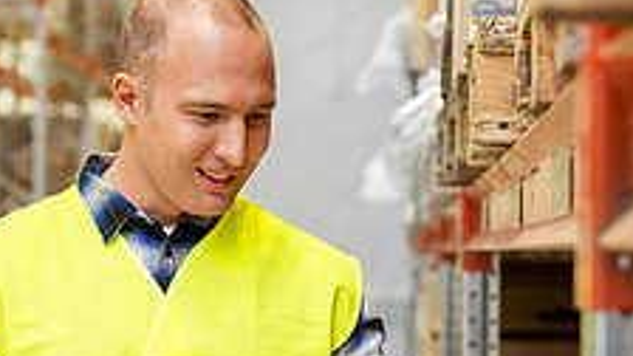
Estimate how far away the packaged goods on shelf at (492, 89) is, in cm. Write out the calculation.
Edges: (490, 16), (495, 146)
Physical span ~ 22.0 cm
Apparent span = sqrt((495 - 490)**2 + (146 - 16)**2) = 130 px
Focal length ~ 1090 px
Distance = focal length * physical span / apparent span = 1090 * 22.0 / 130 = 184.5 cm
